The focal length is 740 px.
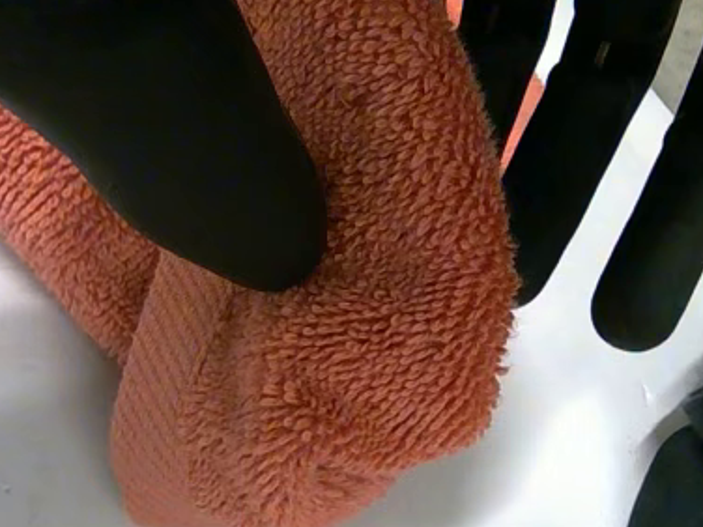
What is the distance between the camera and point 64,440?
12.8 centimetres

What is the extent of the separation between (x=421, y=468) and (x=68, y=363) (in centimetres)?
8.3

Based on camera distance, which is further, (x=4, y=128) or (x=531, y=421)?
(x=531, y=421)

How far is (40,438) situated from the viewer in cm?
12.6

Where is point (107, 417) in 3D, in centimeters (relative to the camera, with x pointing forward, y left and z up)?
(13.5, 4.4, -2.8)

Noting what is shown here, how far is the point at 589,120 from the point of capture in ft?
0.453

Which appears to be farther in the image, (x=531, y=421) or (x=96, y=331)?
(x=531, y=421)

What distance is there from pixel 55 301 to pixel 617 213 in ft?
0.923

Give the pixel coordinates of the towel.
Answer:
(343,256)

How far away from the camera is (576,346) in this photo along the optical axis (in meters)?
0.249

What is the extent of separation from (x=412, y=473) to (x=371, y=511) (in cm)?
1.7

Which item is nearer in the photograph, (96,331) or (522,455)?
(96,331)

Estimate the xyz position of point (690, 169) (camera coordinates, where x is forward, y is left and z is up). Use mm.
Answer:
(128, -60, 17)

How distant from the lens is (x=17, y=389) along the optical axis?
12.9 centimetres

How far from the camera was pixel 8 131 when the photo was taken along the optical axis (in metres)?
0.138

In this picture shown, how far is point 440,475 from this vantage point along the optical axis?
0.174 meters

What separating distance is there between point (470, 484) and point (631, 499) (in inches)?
2.63

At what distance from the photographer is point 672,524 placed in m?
0.193
